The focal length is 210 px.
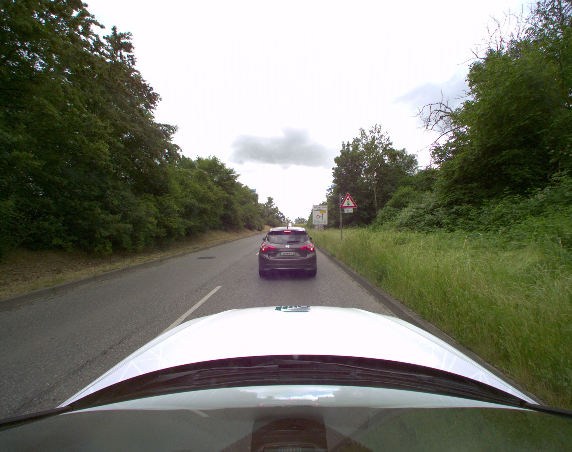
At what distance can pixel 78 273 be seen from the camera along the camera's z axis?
617cm

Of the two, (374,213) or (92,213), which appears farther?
(374,213)

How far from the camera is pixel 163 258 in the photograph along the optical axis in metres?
9.26

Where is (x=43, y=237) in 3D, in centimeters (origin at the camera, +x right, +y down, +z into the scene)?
(-809, 41, 703)

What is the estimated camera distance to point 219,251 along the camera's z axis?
41.6 feet

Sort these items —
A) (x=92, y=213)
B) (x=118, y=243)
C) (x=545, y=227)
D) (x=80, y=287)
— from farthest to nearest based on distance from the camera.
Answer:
(x=118, y=243) > (x=92, y=213) > (x=545, y=227) > (x=80, y=287)

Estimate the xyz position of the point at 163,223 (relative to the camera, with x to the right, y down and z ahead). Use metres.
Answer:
(-6.67, -0.05, 11.32)

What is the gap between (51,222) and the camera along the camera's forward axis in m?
7.32

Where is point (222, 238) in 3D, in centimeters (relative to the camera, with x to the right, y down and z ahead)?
(-693, 143, 2213)

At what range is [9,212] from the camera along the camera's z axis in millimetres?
5083

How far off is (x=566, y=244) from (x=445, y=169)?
1047 centimetres

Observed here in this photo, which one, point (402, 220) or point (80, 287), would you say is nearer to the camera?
point (80, 287)

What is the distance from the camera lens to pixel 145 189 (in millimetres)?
11980

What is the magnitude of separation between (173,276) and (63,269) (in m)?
3.48

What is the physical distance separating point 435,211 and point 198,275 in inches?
628

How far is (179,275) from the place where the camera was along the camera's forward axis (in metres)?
6.73

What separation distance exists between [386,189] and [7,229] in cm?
3033

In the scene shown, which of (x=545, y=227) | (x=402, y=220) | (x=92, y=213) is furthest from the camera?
(x=402, y=220)

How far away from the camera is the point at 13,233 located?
20.1 ft

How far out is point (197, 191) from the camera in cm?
1486

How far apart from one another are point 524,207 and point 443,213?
392 centimetres

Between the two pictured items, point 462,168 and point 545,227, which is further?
point 462,168

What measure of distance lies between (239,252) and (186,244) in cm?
456
